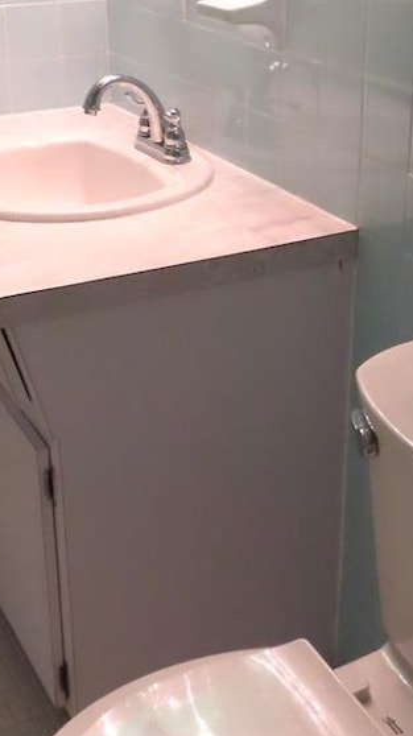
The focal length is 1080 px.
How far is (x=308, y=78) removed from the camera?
1.60 metres

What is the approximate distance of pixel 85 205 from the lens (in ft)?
6.60

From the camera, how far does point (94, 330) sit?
4.78 feet

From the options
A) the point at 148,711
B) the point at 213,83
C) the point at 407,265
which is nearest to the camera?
the point at 148,711

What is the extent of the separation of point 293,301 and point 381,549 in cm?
43

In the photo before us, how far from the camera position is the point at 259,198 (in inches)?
67.2

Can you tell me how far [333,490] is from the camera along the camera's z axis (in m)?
1.78

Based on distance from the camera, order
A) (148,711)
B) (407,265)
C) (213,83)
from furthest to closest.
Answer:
(213,83) > (407,265) > (148,711)

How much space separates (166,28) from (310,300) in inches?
26.4

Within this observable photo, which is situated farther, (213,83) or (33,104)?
(33,104)

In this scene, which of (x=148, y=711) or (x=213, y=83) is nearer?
(x=148, y=711)

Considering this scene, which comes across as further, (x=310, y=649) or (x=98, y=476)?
(x=98, y=476)

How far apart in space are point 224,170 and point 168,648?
0.79 m

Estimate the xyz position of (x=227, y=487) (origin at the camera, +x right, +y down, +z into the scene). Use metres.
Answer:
(0.03, 0.18, 1.68)

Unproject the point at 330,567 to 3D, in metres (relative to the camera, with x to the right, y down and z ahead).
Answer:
(0.21, 0.34, 1.85)

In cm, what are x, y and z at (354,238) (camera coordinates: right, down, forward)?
(22, -19, 158)

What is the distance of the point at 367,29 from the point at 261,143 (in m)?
0.35

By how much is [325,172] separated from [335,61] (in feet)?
0.56

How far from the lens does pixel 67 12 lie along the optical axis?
7.06ft

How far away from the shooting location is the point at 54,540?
5.22ft

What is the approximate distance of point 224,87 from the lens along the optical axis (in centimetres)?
182

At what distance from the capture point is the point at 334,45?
60.2 inches

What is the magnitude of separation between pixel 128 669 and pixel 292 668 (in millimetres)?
512
